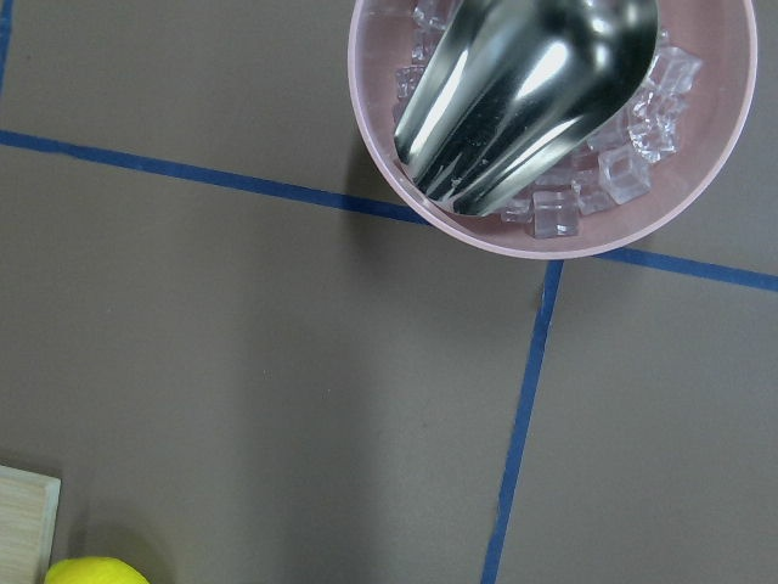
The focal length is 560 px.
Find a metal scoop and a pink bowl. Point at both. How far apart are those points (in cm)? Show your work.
Metal scoop: pixel (525, 76), depth ≈ 29.3 cm
Pink bowl: pixel (714, 29), depth ≈ 30.0 cm
Gap in the image plane ≈ 10.7 cm
Depth gap = 30.0 - 29.3 = 0.7 cm
Straight-line distance = sqrt(gap in the image plane^2 + depth gap^2) = sqrt(10.7^2 + 0.7^2) = 10.7 cm
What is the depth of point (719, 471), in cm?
38.0
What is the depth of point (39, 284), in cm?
39.8
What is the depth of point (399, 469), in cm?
39.1
